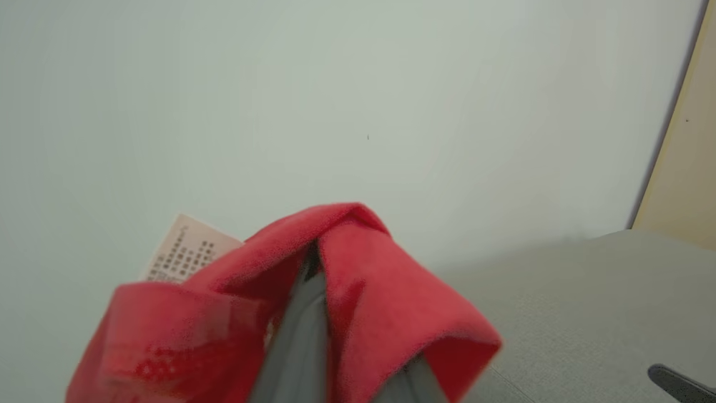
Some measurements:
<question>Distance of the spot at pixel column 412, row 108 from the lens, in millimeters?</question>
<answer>Approx. 689 mm</answer>
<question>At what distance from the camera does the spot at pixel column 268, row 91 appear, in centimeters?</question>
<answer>Approx. 52.6 cm</answer>
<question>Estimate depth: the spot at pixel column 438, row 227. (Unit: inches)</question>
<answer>Approx. 33.1 in</answer>
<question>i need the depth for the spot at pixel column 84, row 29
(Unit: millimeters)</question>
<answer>Approx. 379 mm</answer>
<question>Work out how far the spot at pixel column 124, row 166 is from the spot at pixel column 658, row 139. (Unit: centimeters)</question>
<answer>Approx. 181.0 cm</answer>
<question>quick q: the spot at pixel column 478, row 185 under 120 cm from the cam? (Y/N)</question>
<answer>Y</answer>
